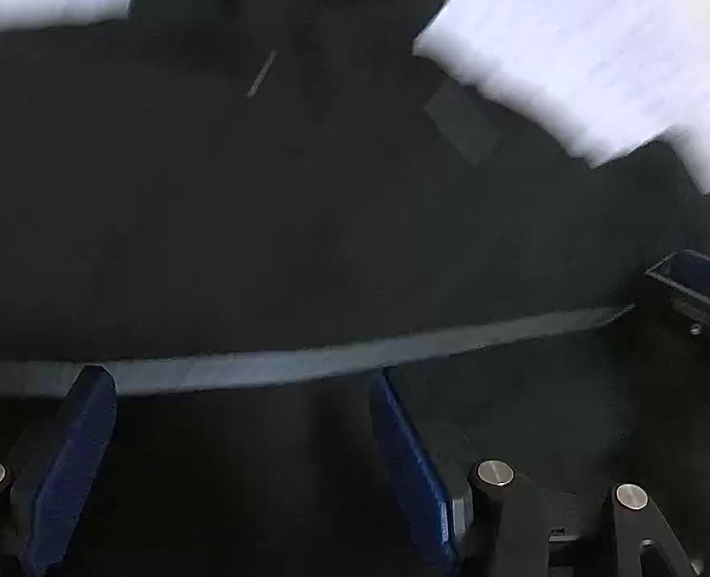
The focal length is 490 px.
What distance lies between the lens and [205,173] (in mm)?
182

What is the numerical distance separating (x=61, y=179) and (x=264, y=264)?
8.0 cm

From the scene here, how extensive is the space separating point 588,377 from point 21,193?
0.271m

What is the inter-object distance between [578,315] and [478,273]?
0.257ft

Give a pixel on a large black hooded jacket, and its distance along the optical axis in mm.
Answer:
[177, 195], 170 mm

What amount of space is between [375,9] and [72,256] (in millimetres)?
260

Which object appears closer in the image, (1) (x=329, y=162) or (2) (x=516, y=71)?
(1) (x=329, y=162)

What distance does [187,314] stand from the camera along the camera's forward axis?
0.495ft

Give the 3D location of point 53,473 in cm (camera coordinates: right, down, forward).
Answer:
(-4.9, 3.4, 6.9)

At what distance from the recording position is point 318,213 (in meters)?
0.200

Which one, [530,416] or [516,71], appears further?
[516,71]

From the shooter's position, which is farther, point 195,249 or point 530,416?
point 530,416

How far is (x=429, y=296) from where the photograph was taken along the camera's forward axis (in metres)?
0.211

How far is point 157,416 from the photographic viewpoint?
0.430 feet

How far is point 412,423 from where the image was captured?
0.098 m

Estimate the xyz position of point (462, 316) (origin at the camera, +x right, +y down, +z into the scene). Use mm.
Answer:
(48, 13, 215)

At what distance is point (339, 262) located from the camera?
0.195m

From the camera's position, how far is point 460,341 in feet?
0.681
